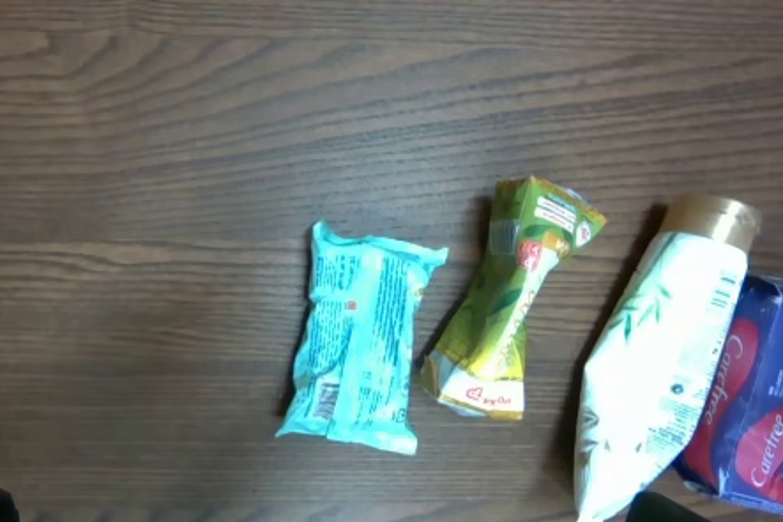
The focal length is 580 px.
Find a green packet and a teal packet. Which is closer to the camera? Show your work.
Green packet: pixel (547, 223), depth ≈ 29.5 cm
Teal packet: pixel (373, 271), depth ≈ 32.6 cm
Comparison: 29.5 < 32.6
Closer: green packet
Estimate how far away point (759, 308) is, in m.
0.32
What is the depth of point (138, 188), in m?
0.34
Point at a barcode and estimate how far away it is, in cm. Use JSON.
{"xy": [327, 395], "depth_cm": 33.1}
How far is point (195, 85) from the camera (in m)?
0.34
